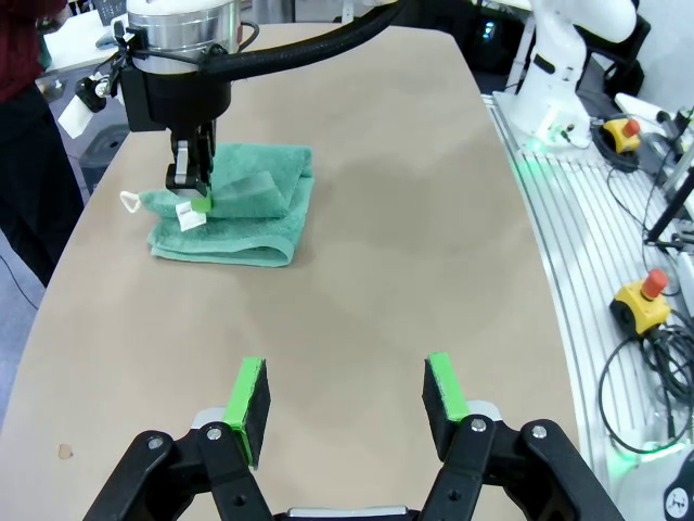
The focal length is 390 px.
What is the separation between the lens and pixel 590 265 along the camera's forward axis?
60.6 cm

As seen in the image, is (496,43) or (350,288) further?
(496,43)

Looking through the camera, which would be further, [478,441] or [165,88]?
[165,88]

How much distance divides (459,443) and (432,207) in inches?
15.77

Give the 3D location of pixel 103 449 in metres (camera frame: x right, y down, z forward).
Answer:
(-0.226, 0.170, 0.291)

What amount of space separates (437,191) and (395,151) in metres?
0.092

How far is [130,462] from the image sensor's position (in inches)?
3.27

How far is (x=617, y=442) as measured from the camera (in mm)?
420

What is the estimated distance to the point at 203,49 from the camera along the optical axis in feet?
0.773

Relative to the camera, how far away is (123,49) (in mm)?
232

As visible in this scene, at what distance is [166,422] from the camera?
0.314 meters

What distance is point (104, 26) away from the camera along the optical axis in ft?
3.115

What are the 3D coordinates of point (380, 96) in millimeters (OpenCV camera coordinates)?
(57, -285, 614)

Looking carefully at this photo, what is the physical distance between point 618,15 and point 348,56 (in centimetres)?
53.1

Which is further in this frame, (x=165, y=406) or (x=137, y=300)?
(x=137, y=300)

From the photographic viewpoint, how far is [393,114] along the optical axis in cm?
58.5

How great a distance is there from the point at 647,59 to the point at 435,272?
11.219 ft
